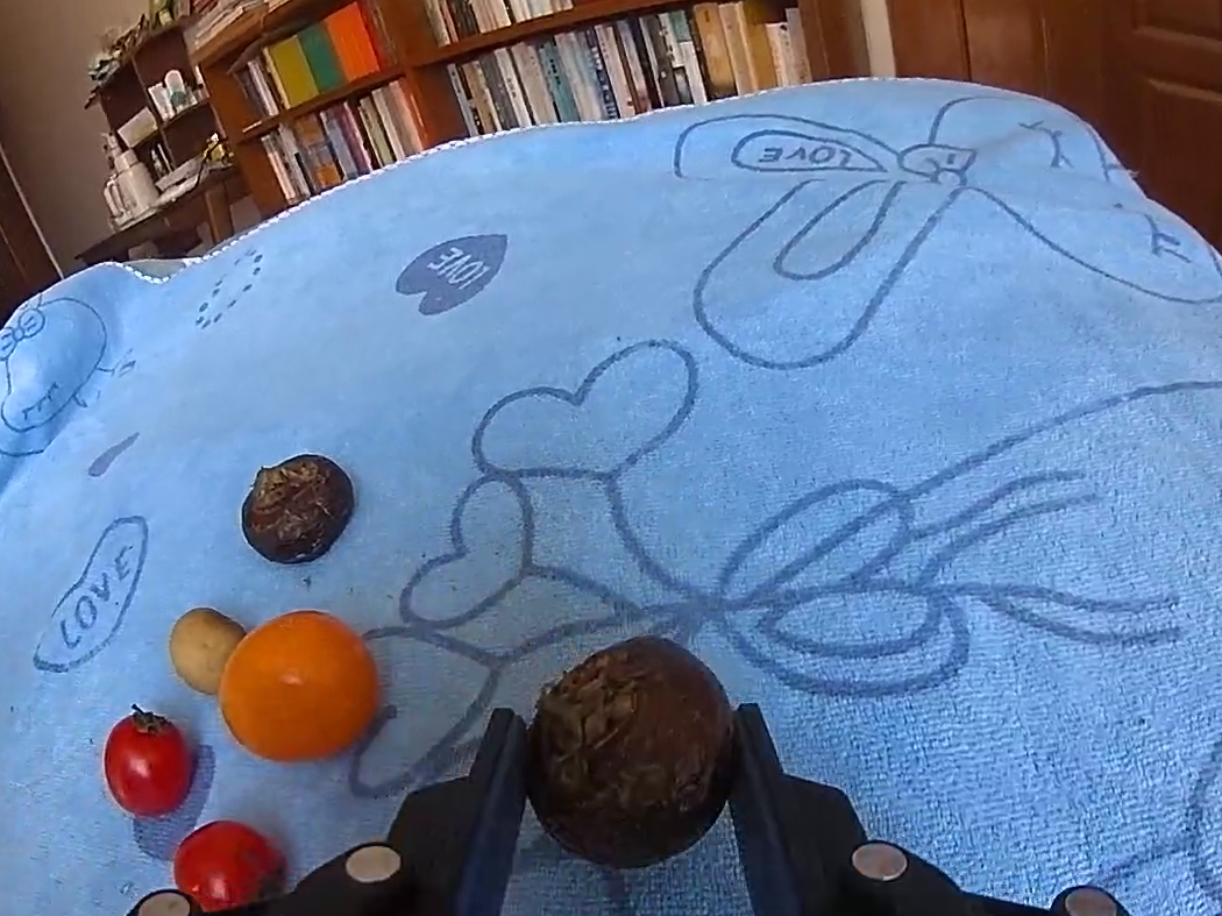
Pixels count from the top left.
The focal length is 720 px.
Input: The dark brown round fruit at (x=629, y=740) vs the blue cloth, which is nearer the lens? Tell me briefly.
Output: The dark brown round fruit.
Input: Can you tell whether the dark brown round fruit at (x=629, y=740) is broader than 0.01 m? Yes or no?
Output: Yes.
